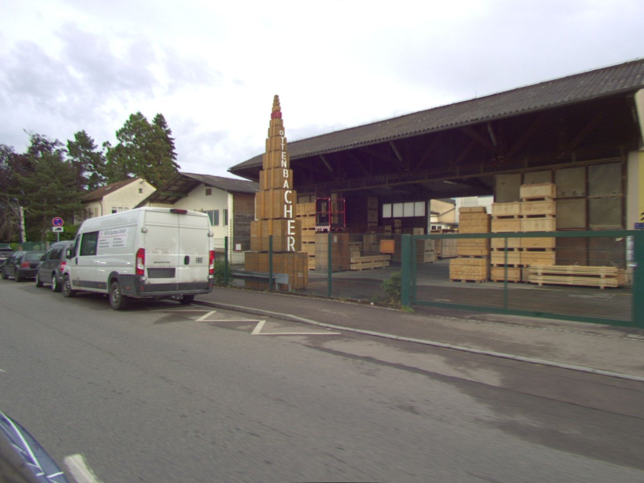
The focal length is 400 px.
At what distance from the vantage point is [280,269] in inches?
509

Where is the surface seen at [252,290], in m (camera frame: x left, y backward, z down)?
(2.18, -12.73, 1.50)

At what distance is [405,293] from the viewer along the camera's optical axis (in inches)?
369

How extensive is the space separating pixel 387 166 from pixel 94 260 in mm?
13259

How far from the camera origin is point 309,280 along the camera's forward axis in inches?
454

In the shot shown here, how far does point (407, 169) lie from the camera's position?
18.5m

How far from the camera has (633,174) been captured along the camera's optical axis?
1265cm

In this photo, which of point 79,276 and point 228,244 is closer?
point 79,276

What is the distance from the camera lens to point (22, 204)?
161 ft

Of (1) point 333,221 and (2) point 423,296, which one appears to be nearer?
(2) point 423,296

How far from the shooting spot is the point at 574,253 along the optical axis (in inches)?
544

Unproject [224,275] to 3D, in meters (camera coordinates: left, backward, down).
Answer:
(3.37, -14.16, 1.14)

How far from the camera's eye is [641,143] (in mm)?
12448

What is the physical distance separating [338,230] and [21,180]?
43274mm

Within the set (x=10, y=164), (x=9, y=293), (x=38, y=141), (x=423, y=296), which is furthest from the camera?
(x=38, y=141)

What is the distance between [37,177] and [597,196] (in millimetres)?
55161

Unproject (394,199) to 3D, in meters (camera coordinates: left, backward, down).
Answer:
(-5.55, -30.63, -3.17)

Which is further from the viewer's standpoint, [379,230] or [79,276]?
[379,230]

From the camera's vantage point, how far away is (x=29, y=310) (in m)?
9.95

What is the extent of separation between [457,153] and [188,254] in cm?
1218

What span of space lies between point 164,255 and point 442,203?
41799mm

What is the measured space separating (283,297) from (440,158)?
34.4 feet

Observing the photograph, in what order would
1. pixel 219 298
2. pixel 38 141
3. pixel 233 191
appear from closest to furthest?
pixel 219 298 < pixel 233 191 < pixel 38 141
